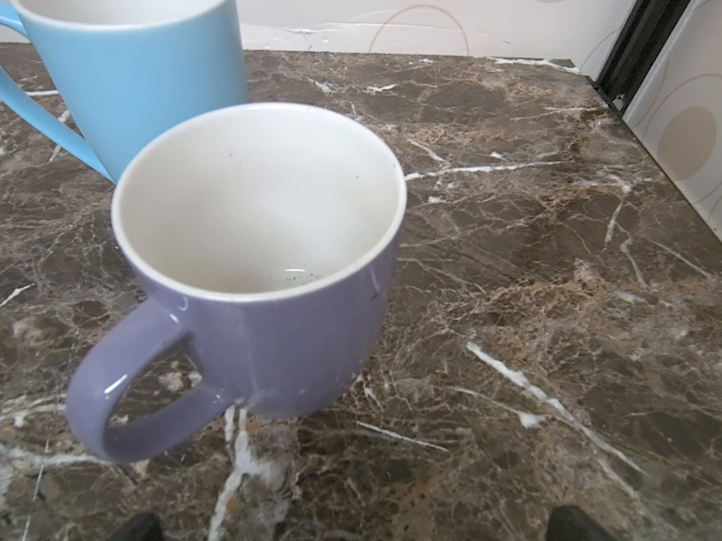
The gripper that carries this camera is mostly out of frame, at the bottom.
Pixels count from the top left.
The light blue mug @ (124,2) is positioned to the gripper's left.
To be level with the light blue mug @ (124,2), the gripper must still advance 16 centimeters.
